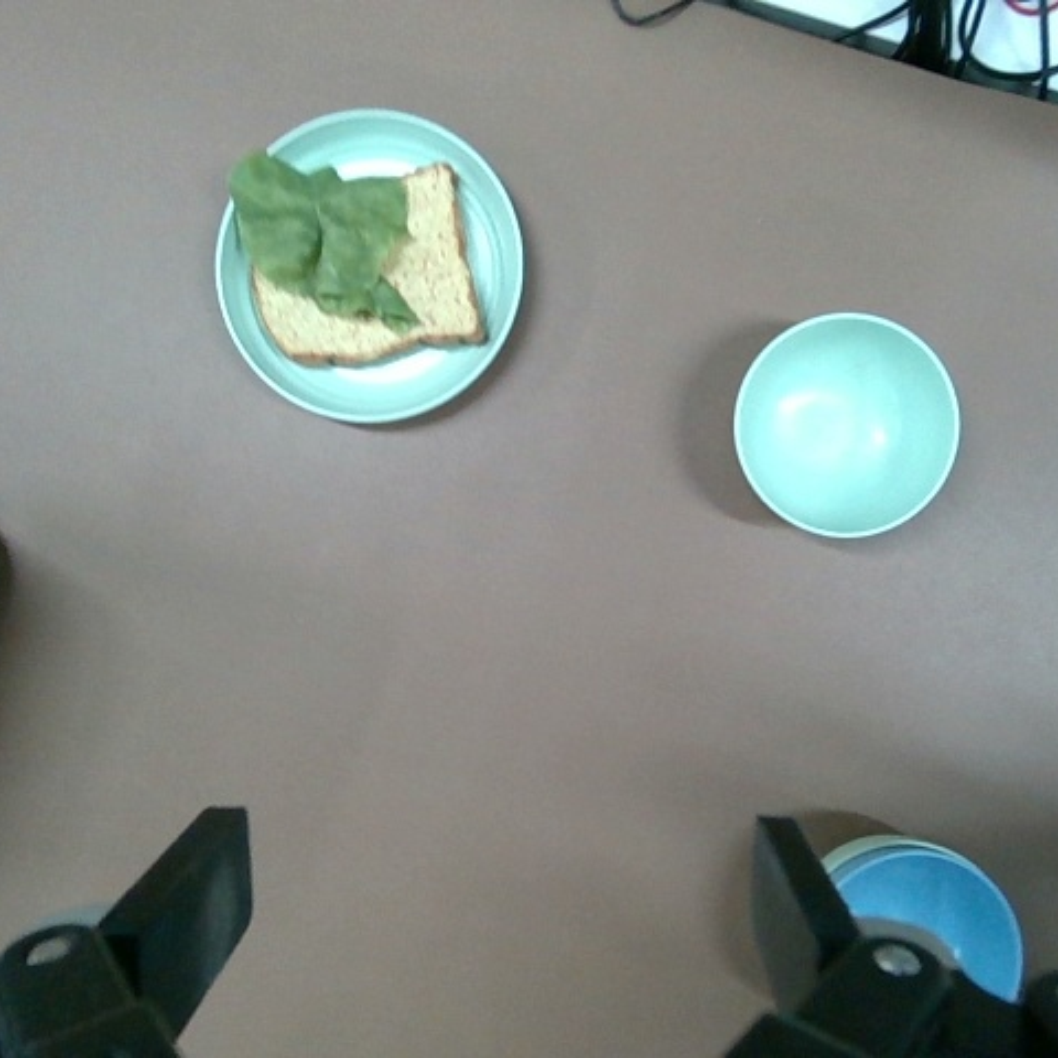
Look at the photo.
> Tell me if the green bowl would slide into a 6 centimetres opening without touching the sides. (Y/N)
N
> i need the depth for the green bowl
Close to 55.6 centimetres.
